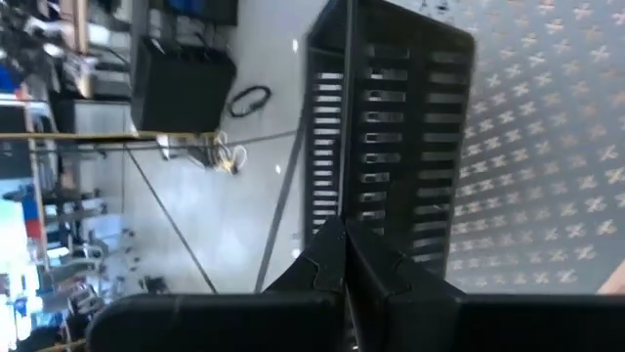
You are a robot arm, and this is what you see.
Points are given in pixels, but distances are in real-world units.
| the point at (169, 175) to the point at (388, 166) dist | 3.60 m |
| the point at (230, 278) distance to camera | 2.55 m |
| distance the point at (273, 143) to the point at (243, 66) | 0.63 m |
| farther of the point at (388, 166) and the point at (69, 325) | The point at (69, 325) |
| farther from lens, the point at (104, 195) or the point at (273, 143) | The point at (104, 195) |
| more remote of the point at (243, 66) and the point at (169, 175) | The point at (169, 175) |
